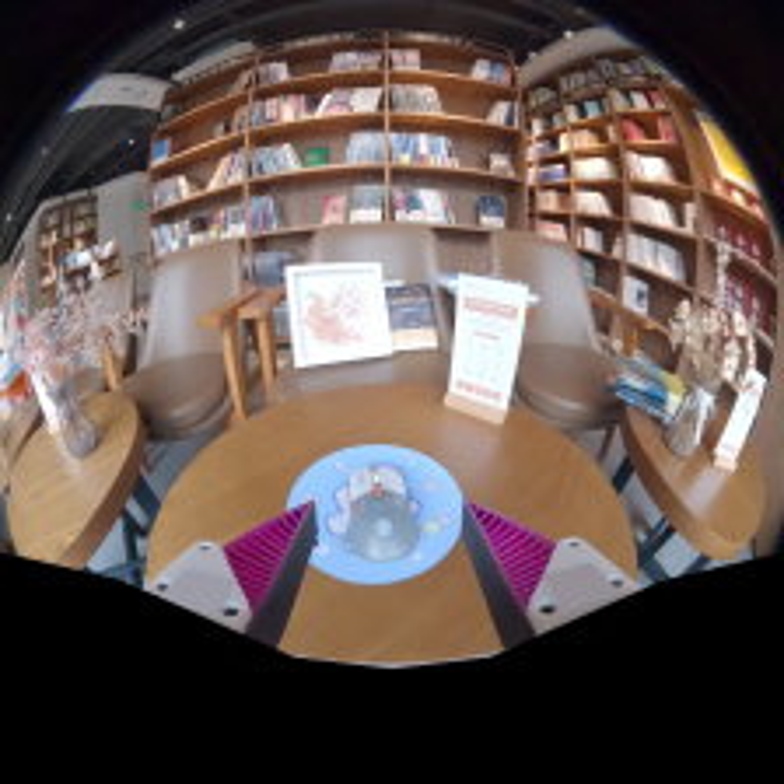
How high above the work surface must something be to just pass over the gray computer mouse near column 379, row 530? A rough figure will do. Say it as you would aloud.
five centimetres

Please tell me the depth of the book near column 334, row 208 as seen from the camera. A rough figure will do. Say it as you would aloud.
one hundred seventy-four centimetres

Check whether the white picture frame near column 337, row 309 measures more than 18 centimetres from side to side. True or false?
true

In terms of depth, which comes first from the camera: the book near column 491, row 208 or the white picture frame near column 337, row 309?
the white picture frame

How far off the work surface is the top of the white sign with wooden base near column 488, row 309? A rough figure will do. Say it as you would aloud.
twenty-one centimetres

